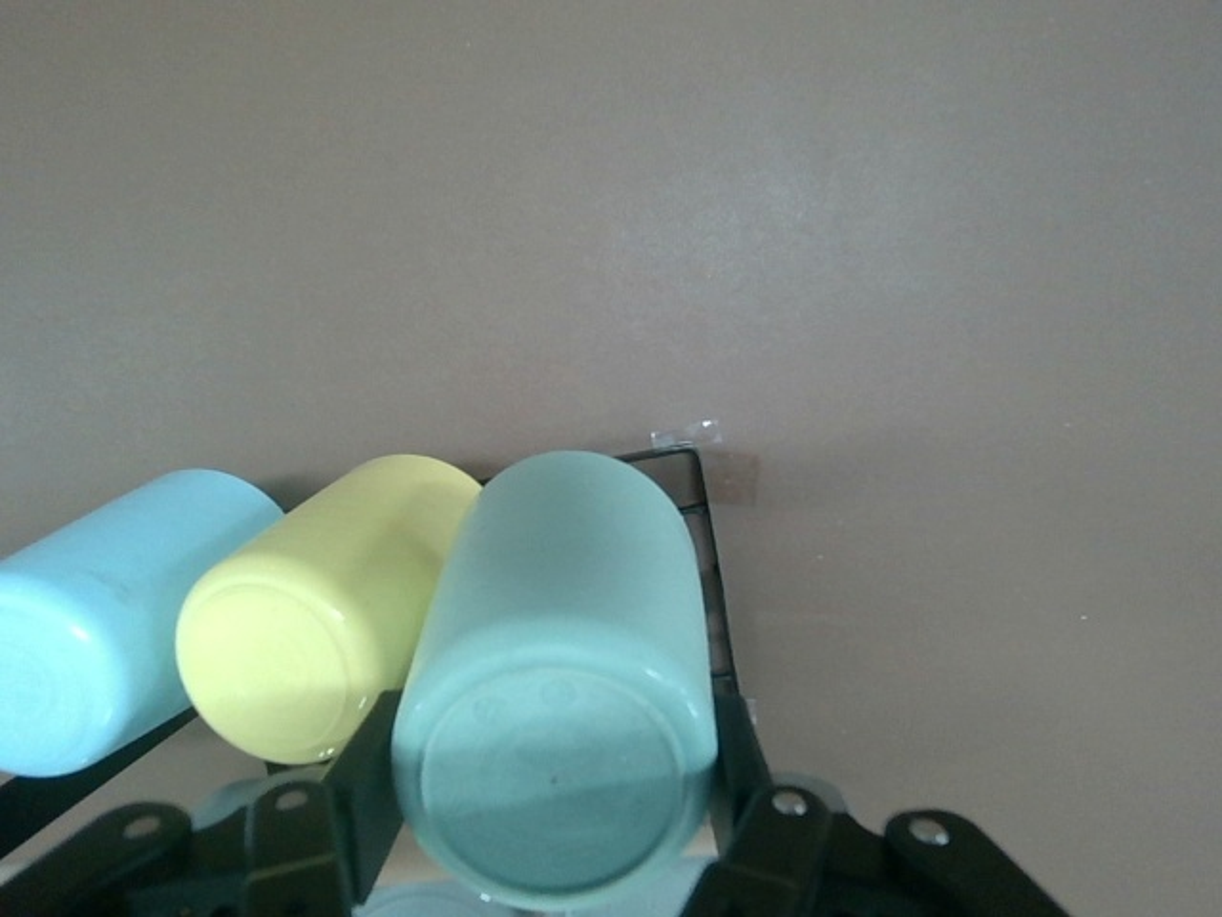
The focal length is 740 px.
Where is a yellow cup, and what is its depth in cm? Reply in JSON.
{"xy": [298, 629], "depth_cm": 18.3}
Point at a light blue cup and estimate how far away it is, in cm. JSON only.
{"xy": [90, 597], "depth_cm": 18.6}
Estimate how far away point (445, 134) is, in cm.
31.8
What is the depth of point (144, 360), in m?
0.340
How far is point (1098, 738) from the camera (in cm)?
33.7
